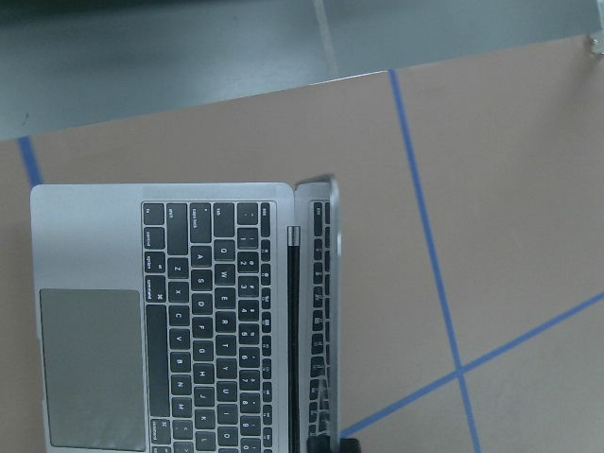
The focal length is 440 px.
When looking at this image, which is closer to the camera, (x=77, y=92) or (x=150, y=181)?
(x=150, y=181)

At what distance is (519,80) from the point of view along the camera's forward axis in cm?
60.6

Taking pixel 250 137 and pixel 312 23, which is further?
pixel 312 23

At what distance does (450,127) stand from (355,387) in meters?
0.34

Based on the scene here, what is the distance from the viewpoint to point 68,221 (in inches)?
11.97

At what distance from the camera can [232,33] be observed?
4.338ft

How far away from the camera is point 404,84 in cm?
53.6

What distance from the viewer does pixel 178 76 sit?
126.2 centimetres

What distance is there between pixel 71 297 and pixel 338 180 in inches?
11.92

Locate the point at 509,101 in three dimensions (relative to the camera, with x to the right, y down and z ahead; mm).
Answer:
(284, -171, 599)

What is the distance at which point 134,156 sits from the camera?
0.43 m

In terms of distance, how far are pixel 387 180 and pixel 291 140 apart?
0.13 m

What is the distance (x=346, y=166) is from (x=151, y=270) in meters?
0.28

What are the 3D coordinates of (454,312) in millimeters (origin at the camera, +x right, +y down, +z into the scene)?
(196, 111, 566)

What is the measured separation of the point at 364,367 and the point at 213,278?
0.28 m

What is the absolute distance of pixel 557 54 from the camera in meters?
0.63

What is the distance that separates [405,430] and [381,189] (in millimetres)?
298

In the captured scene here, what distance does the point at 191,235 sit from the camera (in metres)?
0.30

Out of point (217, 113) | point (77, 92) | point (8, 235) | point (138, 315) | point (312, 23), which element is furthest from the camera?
point (312, 23)

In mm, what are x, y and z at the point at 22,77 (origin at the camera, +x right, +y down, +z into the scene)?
(-706, -377, 1101)

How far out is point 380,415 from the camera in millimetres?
525

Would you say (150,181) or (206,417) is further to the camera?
(150,181)

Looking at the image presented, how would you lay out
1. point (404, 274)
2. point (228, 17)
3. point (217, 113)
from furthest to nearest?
1. point (228, 17)
2. point (404, 274)
3. point (217, 113)
